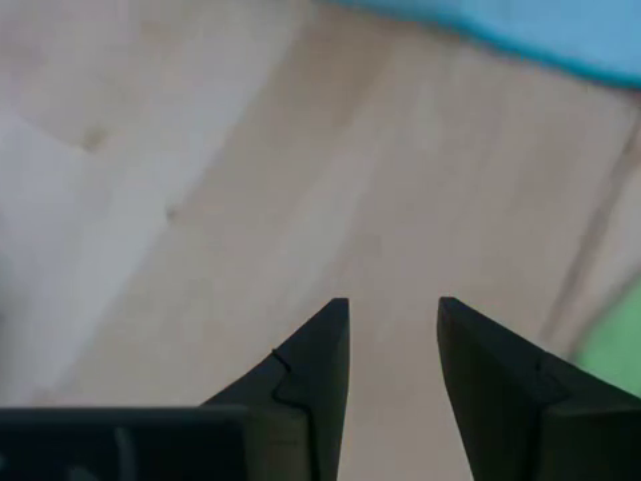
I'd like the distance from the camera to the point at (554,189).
22.2 centimetres
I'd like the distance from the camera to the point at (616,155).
22.8 centimetres
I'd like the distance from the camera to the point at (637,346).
19.8 centimetres
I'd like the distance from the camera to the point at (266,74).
22.4 centimetres
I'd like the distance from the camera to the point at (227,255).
20.6 centimetres
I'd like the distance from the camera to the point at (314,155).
21.7 centimetres
